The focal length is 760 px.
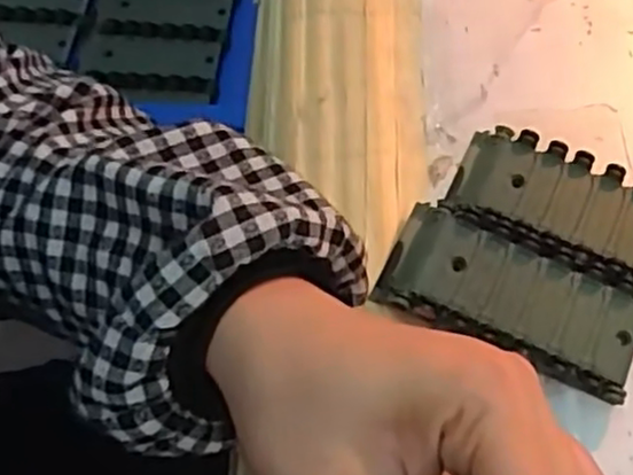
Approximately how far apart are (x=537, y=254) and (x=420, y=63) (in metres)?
0.11

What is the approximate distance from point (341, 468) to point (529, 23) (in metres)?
0.23

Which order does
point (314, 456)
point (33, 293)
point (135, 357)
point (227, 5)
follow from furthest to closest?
point (227, 5) > point (33, 293) > point (135, 357) > point (314, 456)

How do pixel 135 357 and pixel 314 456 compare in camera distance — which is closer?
pixel 314 456

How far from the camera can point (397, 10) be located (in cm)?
34.3

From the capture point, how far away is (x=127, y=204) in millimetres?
261

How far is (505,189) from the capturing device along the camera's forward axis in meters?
0.29

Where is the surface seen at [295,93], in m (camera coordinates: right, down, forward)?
(-0.008, -0.061, 0.329)

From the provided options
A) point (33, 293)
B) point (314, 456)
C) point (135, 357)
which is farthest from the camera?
point (33, 293)

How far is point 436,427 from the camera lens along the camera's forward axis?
0.20 meters

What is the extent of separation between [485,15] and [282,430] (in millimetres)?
215

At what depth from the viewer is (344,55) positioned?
32.9cm

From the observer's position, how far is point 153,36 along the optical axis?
55.5 centimetres

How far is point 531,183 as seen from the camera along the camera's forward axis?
29.1 centimetres

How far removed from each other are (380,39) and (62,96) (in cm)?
12.9

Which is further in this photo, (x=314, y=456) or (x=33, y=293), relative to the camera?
(x=33, y=293)

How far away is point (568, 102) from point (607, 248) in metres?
0.07

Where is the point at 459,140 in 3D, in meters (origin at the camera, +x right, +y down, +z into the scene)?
(0.060, -0.041, 0.315)

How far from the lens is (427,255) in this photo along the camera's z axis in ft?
0.92

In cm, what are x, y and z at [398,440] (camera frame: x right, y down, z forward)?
(2.2, 5.1, 20.0)

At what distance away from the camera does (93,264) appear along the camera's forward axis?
0.27 meters

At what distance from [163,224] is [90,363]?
4.4cm
